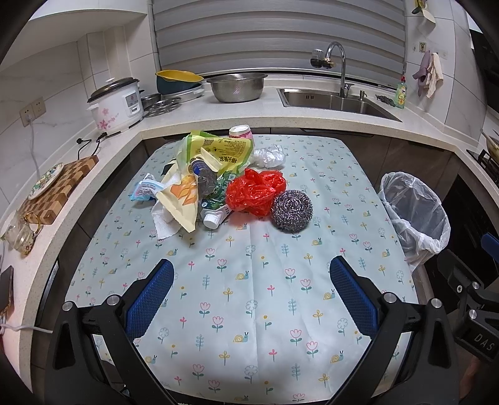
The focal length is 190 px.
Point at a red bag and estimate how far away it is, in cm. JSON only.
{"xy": [253, 192], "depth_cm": 31.7}
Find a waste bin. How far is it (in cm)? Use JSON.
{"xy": [414, 210], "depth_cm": 43.5}
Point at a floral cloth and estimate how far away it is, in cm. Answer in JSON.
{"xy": [252, 322], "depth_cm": 22.5}
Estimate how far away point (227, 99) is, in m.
0.731
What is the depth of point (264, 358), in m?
0.185
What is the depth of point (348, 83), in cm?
91.5
